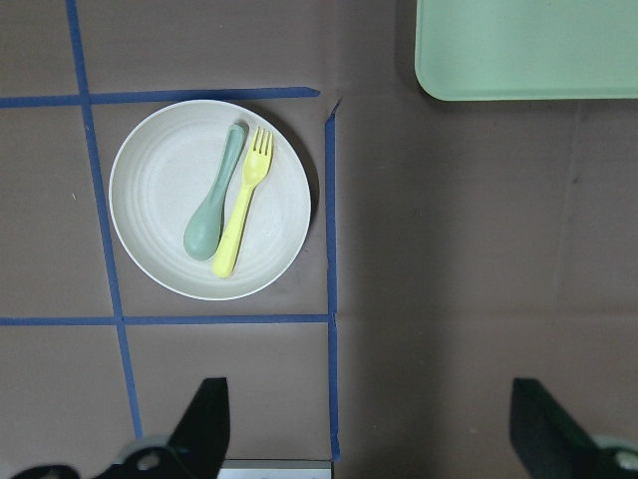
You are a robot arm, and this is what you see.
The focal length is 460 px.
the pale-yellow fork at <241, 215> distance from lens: 47.6 cm
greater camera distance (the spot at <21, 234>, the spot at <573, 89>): the spot at <21, 234>
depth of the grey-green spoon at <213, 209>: 47.9 cm
